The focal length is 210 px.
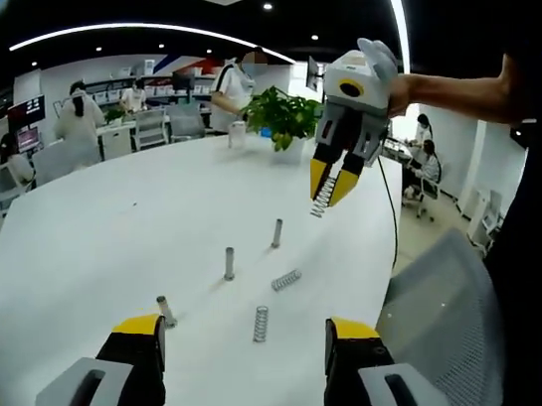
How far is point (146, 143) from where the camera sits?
2.503m

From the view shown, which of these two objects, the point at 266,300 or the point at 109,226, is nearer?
the point at 266,300

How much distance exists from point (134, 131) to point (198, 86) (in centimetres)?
330.1

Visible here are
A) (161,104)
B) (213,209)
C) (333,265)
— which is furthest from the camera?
(161,104)

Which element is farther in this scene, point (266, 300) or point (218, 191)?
point (218, 191)

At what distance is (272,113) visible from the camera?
78.6 centimetres

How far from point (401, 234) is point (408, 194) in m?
1.285

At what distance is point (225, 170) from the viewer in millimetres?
750

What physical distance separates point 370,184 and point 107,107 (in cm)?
567.3

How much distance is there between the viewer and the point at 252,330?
0.233 meters

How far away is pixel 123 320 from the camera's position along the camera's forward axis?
0.198 m

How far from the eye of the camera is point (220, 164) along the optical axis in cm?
80.6

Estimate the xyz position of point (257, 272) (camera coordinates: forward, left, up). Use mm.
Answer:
(328, 22, -113)

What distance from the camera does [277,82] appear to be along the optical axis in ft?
18.306

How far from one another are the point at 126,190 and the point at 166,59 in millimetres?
5990

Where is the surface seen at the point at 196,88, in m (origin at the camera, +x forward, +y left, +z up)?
(4.848, 1.913, 3.163)

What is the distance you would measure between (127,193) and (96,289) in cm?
37.2

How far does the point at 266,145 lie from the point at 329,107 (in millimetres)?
1026

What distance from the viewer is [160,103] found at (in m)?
4.574

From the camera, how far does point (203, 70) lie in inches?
202.21

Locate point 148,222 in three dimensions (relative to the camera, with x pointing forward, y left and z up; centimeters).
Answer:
(40.6, 26.9, -4.0)

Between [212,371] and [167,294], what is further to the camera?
[167,294]

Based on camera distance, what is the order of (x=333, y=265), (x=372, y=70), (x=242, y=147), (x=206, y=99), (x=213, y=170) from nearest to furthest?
(x=372, y=70) < (x=333, y=265) < (x=213, y=170) < (x=242, y=147) < (x=206, y=99)
